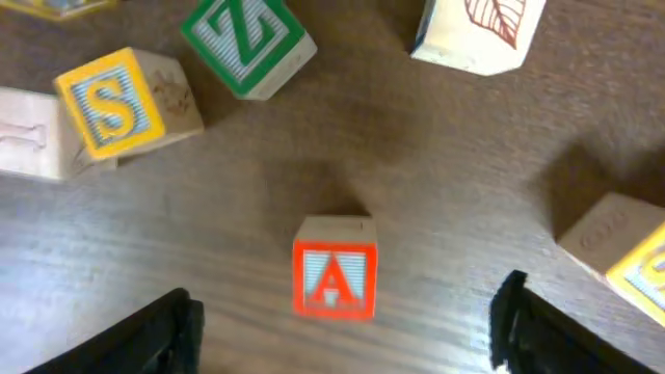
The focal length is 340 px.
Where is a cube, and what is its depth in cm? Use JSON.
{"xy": [336, 250], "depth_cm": 11.9}
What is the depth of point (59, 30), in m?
0.14
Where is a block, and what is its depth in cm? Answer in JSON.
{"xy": [126, 94], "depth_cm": 11.3}
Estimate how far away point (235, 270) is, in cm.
15.8
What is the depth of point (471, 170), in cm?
13.9
